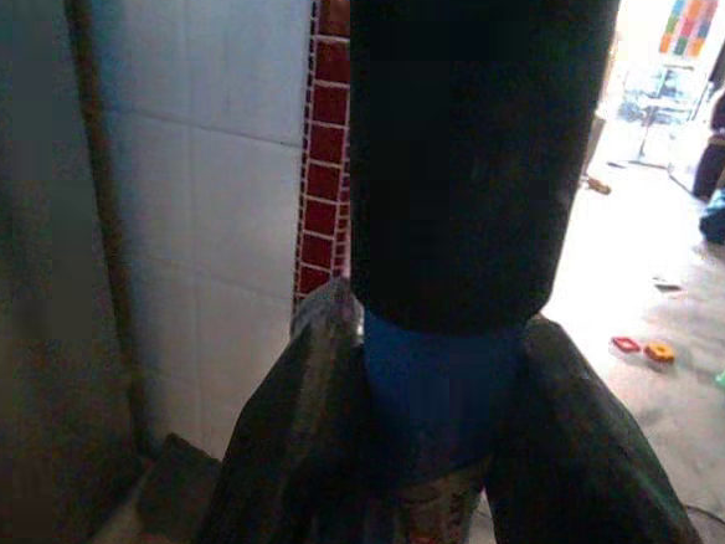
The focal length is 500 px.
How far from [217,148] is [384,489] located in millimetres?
713

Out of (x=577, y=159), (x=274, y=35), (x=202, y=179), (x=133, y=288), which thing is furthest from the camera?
(x=133, y=288)

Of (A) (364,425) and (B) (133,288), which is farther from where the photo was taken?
(B) (133,288)

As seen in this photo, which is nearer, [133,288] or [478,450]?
[478,450]

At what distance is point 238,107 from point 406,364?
0.689 meters

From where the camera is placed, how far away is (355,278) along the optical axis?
64 millimetres

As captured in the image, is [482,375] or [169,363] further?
[169,363]

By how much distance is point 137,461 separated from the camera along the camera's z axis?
0.924 meters

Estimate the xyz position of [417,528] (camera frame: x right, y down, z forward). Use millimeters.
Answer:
(9, 40, 80)

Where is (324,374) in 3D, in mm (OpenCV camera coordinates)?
(-5, 13, 64)

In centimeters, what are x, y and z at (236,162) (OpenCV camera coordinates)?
(-17.8, -15.6, 72.3)

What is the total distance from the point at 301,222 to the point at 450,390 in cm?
66.1

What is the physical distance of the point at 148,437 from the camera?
39.28 inches

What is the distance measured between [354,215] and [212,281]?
80.1cm

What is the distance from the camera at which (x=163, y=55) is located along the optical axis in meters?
0.699

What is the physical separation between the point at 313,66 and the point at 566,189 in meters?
0.618

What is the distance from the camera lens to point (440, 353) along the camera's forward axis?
61mm

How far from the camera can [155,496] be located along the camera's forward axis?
0.941 m

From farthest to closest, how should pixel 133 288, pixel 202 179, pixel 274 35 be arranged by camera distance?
pixel 133 288 → pixel 202 179 → pixel 274 35

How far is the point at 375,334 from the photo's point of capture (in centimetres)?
6.5

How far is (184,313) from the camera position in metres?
0.875

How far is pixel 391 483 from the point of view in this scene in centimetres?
7.5
